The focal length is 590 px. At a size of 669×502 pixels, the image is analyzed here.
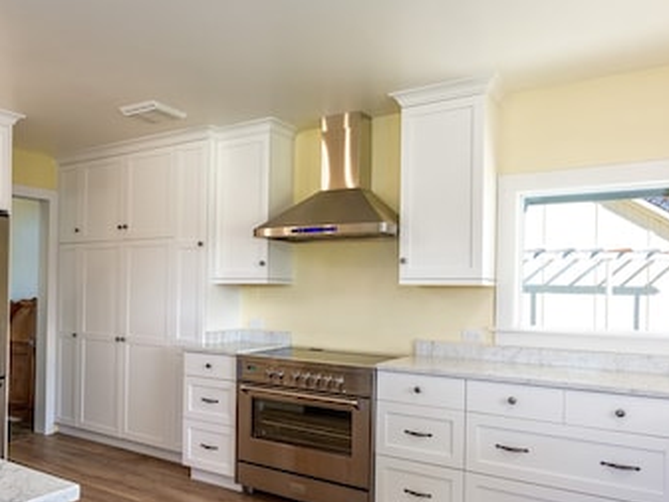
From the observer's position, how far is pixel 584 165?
3.39 m

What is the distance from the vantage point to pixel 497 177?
356 centimetres

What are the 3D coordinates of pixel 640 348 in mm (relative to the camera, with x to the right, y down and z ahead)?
(1505, 503, 3177)

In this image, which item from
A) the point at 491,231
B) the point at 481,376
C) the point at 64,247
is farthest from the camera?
the point at 64,247

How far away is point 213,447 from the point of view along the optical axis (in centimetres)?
366

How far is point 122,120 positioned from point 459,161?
86.4 inches

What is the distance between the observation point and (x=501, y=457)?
2.86m

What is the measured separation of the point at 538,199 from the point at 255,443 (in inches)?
85.6

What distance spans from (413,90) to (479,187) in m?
0.66

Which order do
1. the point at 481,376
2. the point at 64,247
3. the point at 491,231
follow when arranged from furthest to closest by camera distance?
the point at 64,247, the point at 491,231, the point at 481,376

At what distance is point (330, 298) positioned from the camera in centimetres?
407

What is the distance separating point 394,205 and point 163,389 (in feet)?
6.85

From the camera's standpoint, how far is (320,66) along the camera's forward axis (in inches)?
122

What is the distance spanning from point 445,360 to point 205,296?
1.67 metres

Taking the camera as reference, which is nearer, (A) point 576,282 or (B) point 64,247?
(A) point 576,282

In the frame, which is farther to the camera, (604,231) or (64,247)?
(64,247)

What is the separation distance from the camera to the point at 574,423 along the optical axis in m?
2.72

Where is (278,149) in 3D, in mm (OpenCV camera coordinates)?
(-403, -688, 4102)

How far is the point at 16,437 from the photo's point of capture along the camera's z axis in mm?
4487

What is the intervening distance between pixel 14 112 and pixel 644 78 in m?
3.62

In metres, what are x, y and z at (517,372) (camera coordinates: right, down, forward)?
(0.89, 0.62, 3.07)

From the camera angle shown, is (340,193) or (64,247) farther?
(64,247)

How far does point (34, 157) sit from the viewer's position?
185 inches
